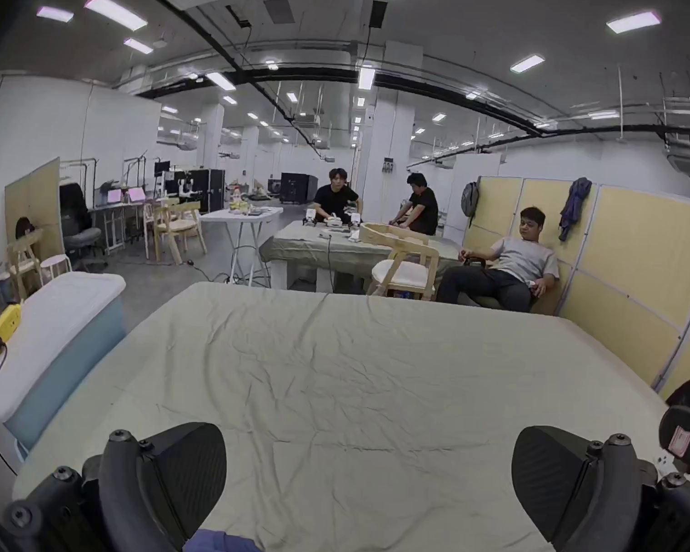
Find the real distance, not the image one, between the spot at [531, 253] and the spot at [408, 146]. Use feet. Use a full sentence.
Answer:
Between the spot at [531, 253] and the spot at [408, 146], the distance is 17.7 ft.
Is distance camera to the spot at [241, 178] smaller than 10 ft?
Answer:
No.
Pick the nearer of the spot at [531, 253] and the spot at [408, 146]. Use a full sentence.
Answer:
Measured from the camera, the closer of the spot at [531, 253] and the spot at [408, 146] is the spot at [531, 253].
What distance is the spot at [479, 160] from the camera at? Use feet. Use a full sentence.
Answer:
The image puts the spot at [479, 160] at a depth of 10.3 ft.
